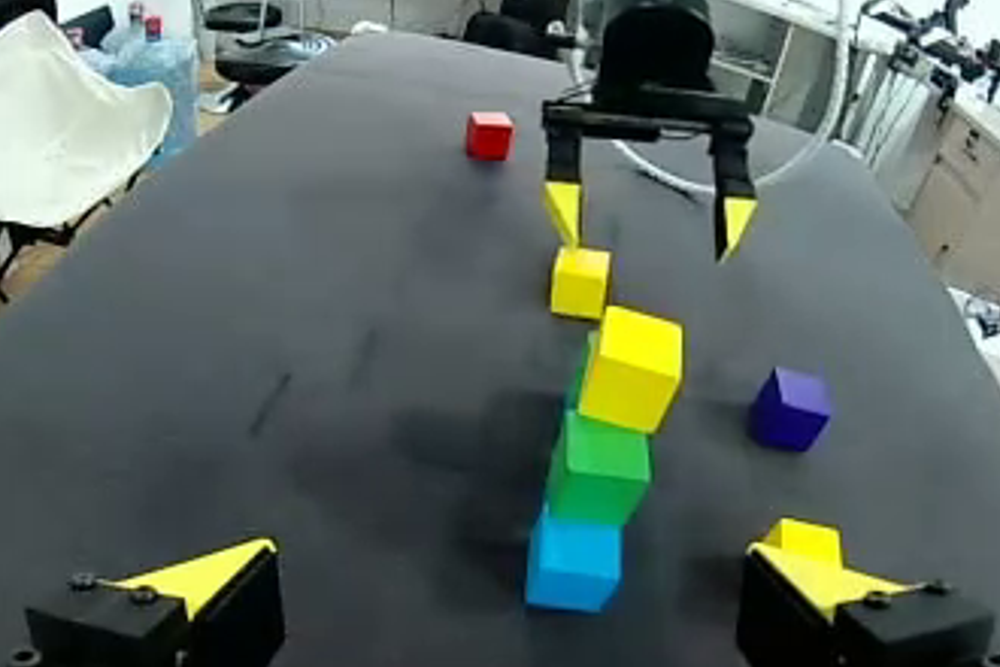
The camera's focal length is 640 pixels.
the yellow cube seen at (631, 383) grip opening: 3 centimetres
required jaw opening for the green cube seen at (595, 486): 3 centimetres
